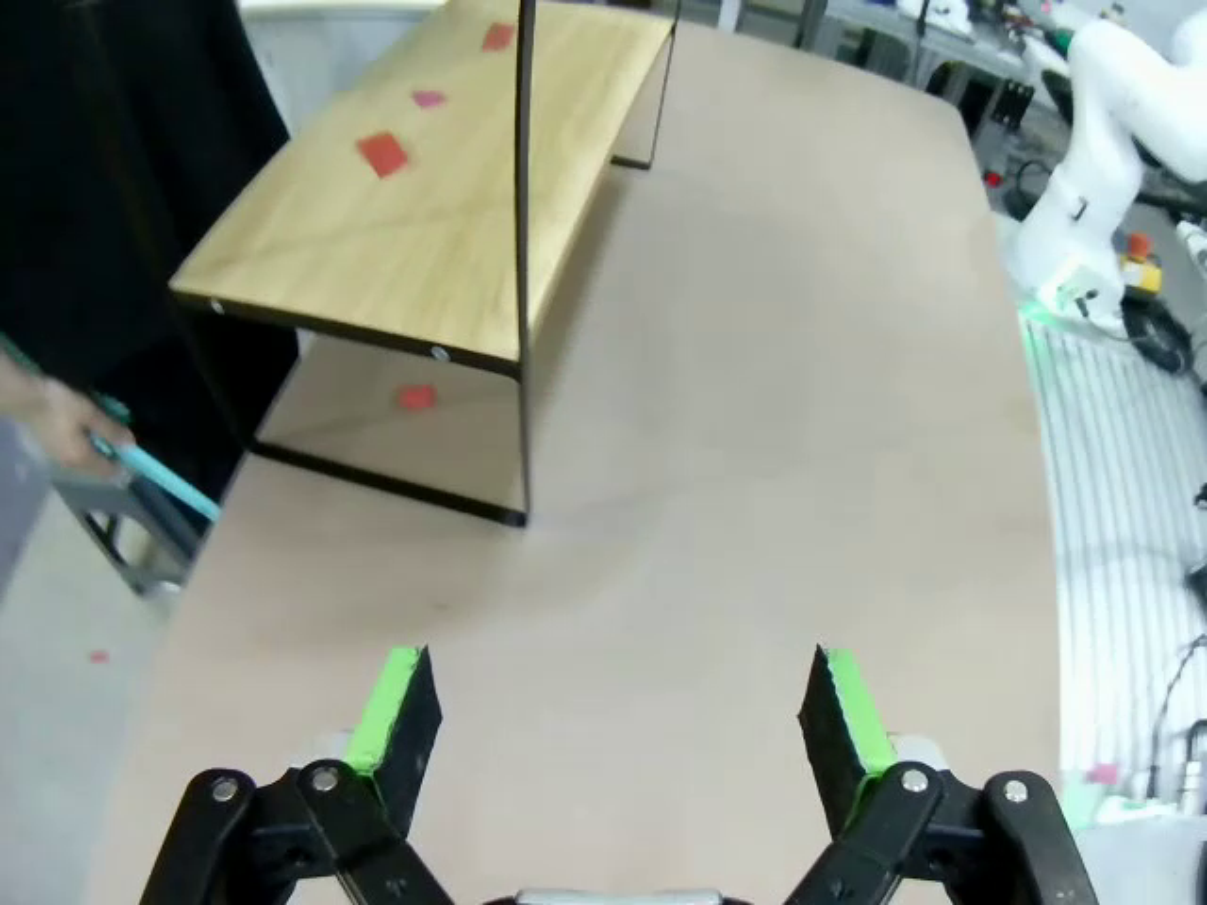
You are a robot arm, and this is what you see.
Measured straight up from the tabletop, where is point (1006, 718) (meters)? Around 0.000 metres.
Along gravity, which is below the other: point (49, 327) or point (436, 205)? Point (49, 327).
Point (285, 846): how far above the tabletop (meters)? Around 0.283 metres.
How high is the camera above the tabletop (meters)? Around 0.390 metres.
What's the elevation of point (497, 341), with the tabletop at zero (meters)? Around 0.161 metres.
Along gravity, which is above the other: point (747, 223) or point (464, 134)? Point (464, 134).
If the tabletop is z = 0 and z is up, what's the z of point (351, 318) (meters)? Around 0.161 metres.
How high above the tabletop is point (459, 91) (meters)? Around 0.164 metres.
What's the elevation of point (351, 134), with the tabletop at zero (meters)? Around 0.164 metres.
